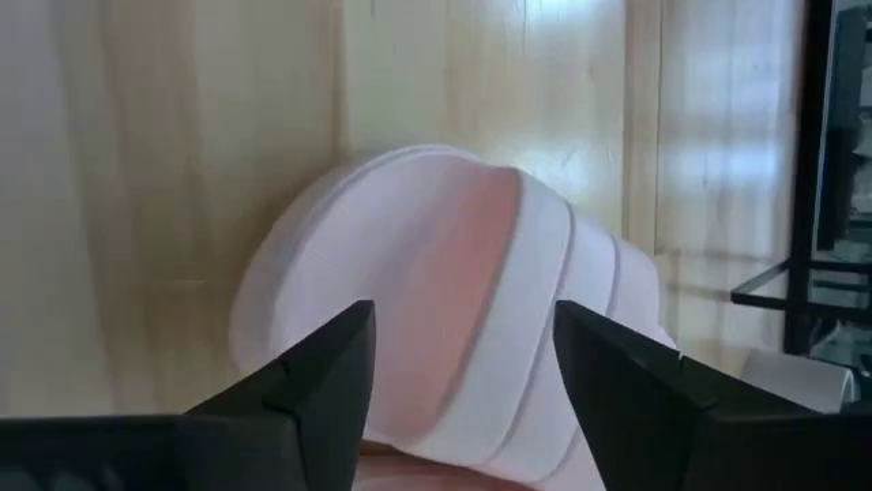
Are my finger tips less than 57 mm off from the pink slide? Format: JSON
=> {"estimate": true}
